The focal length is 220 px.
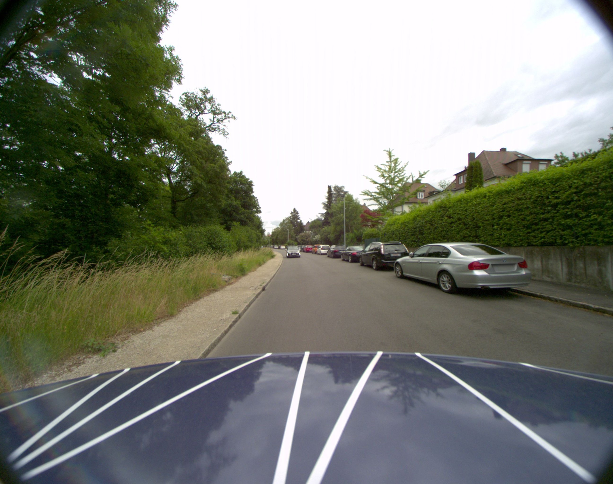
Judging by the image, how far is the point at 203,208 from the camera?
18.8m

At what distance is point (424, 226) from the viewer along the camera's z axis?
12850 mm

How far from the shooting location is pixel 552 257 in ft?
20.7

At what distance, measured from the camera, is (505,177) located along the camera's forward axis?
76.9ft

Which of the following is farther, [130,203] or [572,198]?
[130,203]

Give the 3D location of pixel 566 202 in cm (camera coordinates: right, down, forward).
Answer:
(753, -122, 626)

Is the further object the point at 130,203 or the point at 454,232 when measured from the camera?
the point at 454,232

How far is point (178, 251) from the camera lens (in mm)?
8390

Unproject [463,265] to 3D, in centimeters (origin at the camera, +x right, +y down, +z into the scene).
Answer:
(402, 55, 555)

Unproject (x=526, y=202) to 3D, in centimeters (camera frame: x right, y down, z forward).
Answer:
(722, -139, 712)

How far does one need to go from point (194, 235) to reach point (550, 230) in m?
14.3

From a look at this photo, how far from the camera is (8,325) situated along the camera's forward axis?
10.1 feet

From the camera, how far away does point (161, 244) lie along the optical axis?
7.65m

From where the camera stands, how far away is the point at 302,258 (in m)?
25.3

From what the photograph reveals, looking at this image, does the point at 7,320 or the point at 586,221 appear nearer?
the point at 7,320

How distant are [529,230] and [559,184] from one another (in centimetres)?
146

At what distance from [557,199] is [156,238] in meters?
12.7

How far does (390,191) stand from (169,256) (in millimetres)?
25982

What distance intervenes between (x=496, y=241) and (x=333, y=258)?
15.7 m

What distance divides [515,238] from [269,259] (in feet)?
61.3

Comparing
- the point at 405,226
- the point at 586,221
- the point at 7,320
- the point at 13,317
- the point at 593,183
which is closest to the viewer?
the point at 7,320

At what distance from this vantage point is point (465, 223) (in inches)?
380

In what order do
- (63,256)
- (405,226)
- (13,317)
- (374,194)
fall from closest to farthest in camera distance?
(13,317) → (63,256) → (405,226) → (374,194)
